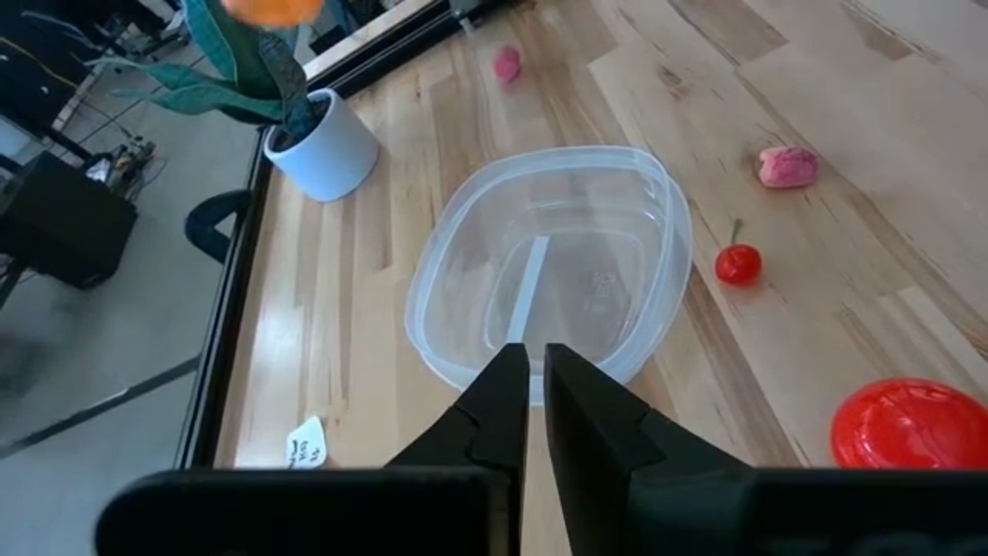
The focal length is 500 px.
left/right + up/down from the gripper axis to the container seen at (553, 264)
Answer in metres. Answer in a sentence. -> The alignment correction needed for the container seen at (553, 264) in the gripper frame is 0.027 meters right and 0.051 meters down.
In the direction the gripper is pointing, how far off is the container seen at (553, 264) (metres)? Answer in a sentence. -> Moving straight along its axis, the tool tip reaches the level of the container seen at (553, 264) after 0.233 meters.
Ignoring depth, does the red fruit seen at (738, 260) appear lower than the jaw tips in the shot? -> No.
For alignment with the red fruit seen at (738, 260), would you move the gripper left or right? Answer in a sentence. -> In this image, the red fruit seen at (738, 260) sits on the gripper's right.
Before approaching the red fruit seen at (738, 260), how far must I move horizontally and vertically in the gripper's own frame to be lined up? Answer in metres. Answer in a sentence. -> To center the red fruit seen at (738, 260) on the tool axis, the gripper moves 0.121 meters right and 0.026 meters down.
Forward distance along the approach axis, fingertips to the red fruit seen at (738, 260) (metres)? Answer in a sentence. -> To be level with the red fruit seen at (738, 260), the gripper must still advance 0.164 meters.
